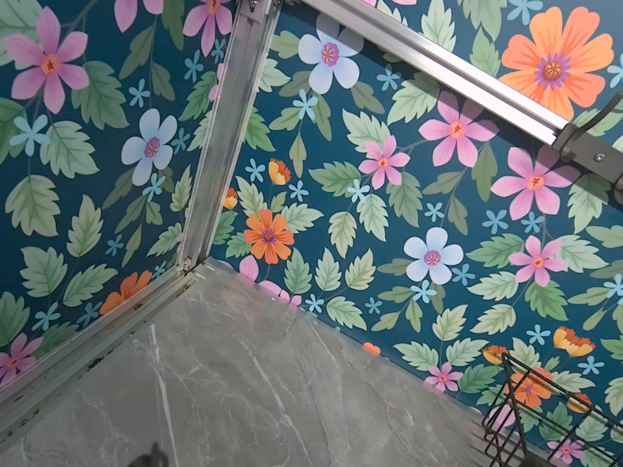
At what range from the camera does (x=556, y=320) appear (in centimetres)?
51.1

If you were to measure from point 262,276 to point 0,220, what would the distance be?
14.50 inches

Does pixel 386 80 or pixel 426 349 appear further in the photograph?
pixel 426 349

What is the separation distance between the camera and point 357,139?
524 mm

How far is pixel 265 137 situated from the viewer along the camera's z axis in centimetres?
56.5

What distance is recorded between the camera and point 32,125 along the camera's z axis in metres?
0.314

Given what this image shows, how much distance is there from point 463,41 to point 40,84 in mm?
431

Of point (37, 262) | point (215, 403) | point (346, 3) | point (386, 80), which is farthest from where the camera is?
point (386, 80)

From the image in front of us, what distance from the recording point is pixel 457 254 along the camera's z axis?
1.733 feet

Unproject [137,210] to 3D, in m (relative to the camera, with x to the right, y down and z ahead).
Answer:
(-0.220, -0.025, 0.487)

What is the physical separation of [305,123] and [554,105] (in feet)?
1.062

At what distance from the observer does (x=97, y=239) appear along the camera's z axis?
440 millimetres

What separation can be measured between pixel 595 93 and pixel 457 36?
6.85 inches

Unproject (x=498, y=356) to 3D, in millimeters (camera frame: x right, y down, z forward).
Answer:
(308, 191, 554)

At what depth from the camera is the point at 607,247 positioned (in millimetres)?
463

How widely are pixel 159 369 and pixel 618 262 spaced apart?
61.3 centimetres

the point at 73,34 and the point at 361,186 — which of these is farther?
the point at 361,186

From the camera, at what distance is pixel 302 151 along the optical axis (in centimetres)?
55.4

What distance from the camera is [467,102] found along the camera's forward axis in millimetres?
466

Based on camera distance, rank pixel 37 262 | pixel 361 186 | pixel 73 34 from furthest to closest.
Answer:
pixel 361 186 > pixel 37 262 > pixel 73 34

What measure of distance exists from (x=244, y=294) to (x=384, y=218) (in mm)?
248

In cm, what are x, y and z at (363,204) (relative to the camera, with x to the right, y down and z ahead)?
(8.0, -3.9, 54.8)

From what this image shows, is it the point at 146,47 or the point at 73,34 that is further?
the point at 146,47
